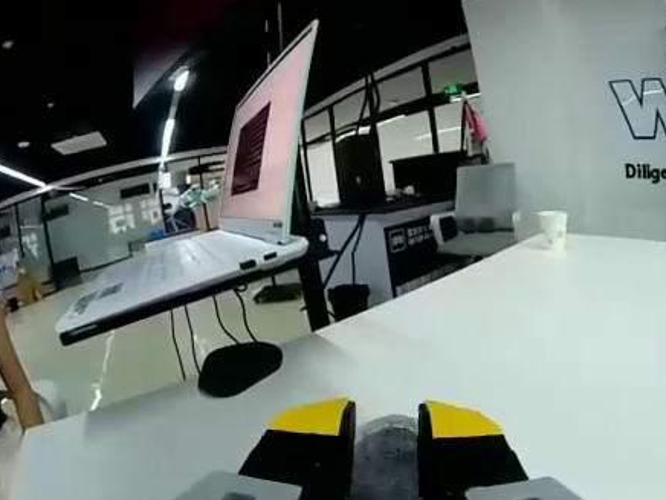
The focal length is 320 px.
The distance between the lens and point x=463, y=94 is 283.3cm.
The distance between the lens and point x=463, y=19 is 241.2cm.
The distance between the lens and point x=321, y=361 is 34.4cm.
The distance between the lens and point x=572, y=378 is 21.0cm.
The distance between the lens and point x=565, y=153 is 182.1cm.
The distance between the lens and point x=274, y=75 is 38.5cm.
